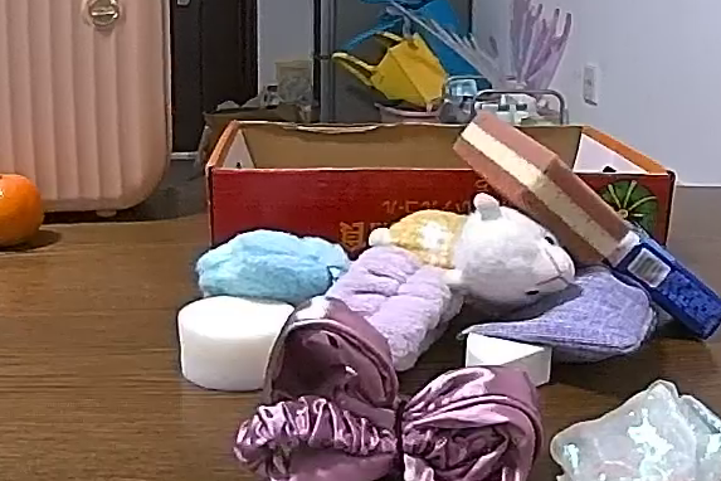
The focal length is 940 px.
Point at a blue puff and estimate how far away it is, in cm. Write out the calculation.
Location: (266, 266)
Edge pixels: (197, 261), (344, 272)
Size in pixels = √((344 - 197)² + (272 - 261)²) = 147 px
Physical size ≈ 7.9 cm
Depth = focal length · physical size / size in pixels = 940 · 7.9 / 147 = 50.5 cm
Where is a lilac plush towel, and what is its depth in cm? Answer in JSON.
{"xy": [398, 297], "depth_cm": 46.8}
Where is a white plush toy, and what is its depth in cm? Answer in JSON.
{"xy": [507, 256], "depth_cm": 46.2}
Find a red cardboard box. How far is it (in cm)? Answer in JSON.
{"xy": [317, 198], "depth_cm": 63.3}
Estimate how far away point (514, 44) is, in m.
2.766
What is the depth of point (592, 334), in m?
0.442
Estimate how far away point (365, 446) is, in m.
0.356
